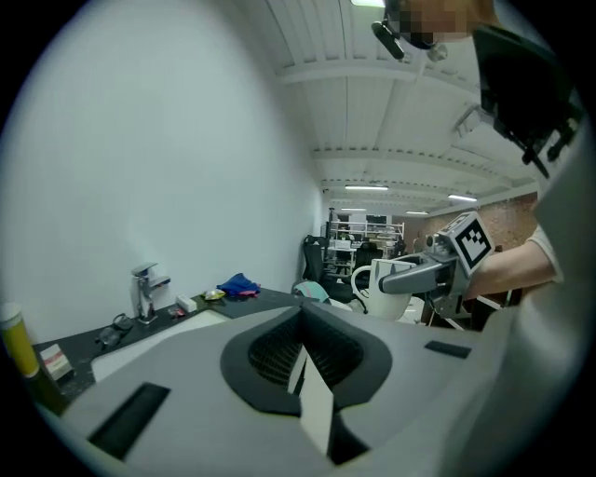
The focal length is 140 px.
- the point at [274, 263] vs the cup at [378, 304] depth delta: 1.13 meters.
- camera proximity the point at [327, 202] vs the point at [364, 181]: The point at [364, 181].
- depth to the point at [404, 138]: 1.84 meters.
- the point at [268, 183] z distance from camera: 1.11 meters.
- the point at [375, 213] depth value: 4.93 meters.
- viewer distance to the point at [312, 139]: 2.31 meters.
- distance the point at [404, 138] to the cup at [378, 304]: 3.02 meters.
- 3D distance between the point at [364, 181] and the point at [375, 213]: 1.50 meters.
